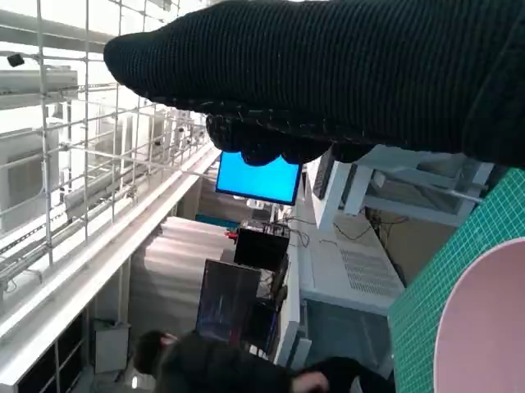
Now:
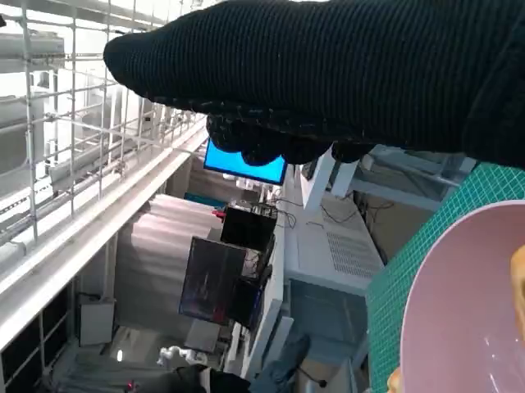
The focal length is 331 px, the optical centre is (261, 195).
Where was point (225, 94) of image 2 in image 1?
on the gripper
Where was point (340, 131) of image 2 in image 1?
on the gripper
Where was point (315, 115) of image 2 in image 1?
on the gripper
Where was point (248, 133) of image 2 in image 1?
moved
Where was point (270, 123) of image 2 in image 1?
on the gripper
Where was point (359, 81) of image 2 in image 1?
on the gripper
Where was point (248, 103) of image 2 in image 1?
on the gripper
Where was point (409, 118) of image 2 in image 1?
on the gripper
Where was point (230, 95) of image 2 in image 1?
on the gripper
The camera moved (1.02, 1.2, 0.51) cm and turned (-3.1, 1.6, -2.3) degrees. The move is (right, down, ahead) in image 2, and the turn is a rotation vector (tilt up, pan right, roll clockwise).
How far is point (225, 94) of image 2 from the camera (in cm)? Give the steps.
Same point in image 1: it moves with the camera, so can't triangulate
Depth by eye: about 7.5 cm
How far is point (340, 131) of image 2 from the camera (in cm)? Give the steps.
Same point in image 1: it moves with the camera, so can't triangulate
Depth by eye: about 7.0 cm
